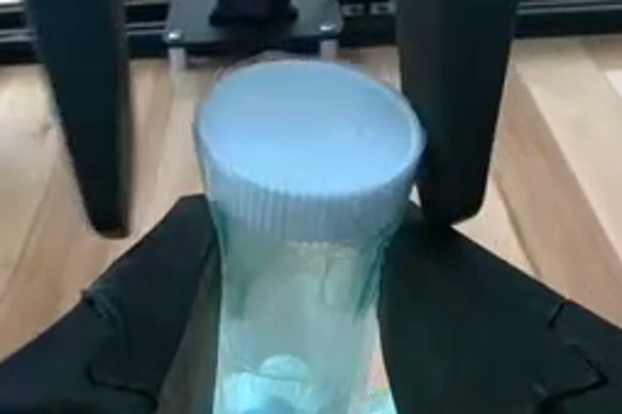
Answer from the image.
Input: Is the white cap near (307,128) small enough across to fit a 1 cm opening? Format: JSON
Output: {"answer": false}
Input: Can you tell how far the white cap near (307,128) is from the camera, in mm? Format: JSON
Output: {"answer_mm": 94}
